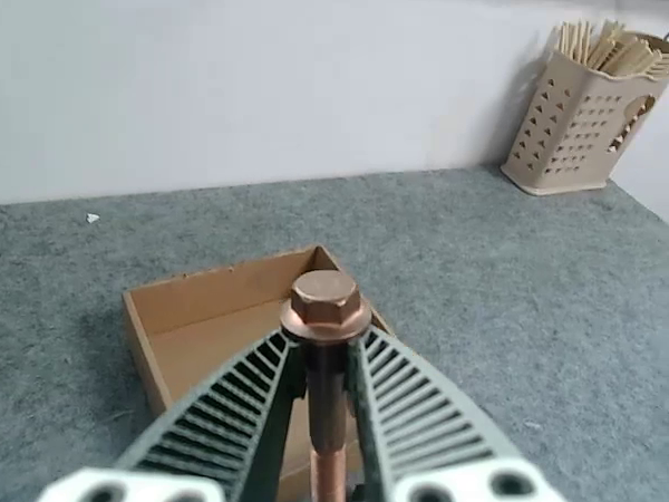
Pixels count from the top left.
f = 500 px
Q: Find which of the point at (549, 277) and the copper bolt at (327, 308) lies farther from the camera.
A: The point at (549, 277).
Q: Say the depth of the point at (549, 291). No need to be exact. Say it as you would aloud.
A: Forty-nine centimetres.
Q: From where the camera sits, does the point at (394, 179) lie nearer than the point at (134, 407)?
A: No.
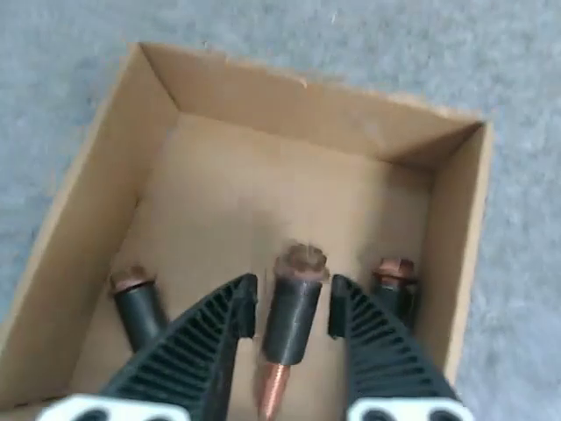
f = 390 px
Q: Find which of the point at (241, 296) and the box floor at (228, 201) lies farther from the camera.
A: The box floor at (228, 201).
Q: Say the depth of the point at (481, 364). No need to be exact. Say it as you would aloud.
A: Seventeen centimetres.
